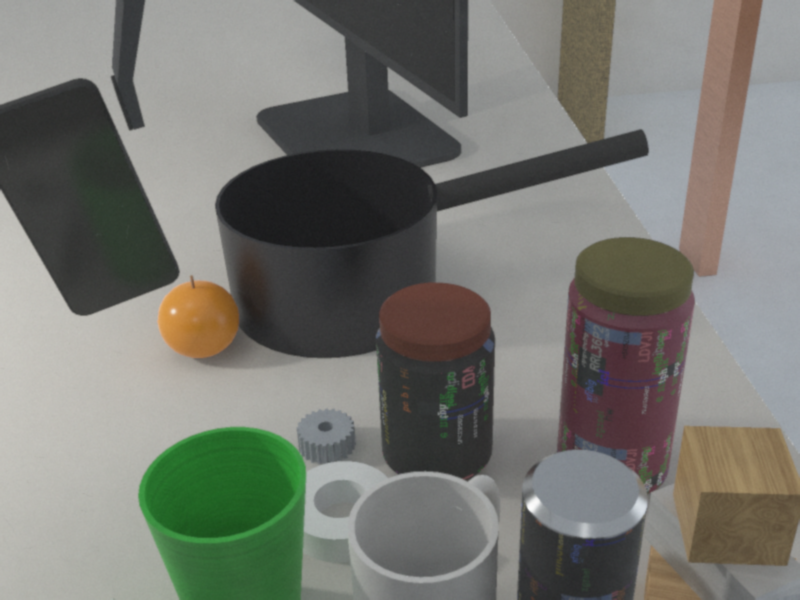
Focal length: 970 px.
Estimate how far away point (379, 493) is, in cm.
46.5
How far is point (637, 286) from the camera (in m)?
0.52
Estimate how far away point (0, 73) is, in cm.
129.3
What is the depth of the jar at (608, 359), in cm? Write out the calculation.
True size ≈ 6.7 cm
Edges: (564, 353), (683, 371)
Size in pixels = √((683 − 564)² + (371 − 353)²) = 120 px
Distance from the camera = focal length × true size ÷ size in pixels = 970 × 6.7 ÷ 120 = 54.2 cm
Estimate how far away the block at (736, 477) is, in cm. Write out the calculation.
True size ≈ 6.4 cm
Edges: (735, 563), (738, 427)
Size in pixels = √((738 − 735)² + (563 − 427)²) = 136 px
Distance from the camera = focal length × true size ÷ size in pixels = 970 × 6.4 ÷ 136 = 45.6 cm
